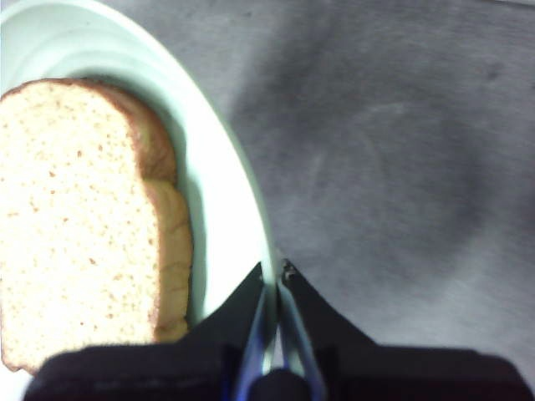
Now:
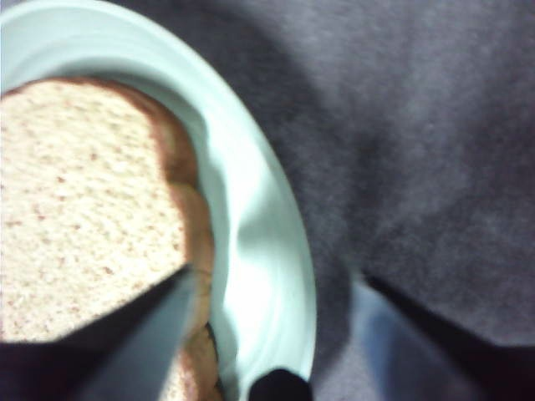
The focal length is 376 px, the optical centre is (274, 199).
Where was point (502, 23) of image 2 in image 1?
out of view
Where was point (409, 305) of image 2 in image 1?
on the gripper
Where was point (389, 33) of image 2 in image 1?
out of view
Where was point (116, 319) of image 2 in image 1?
on the gripper
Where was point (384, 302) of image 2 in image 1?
on the gripper
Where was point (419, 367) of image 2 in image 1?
on the gripper
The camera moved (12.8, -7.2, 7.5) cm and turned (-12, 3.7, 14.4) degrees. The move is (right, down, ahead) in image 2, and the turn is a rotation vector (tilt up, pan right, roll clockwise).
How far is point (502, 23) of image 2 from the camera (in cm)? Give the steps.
Match in image 1: out of view, so can't triangulate
Depth: about 9.9 cm
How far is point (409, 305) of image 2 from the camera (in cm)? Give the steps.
Match in image 1: it moves with the camera, so can't triangulate
Depth: about 10.0 cm
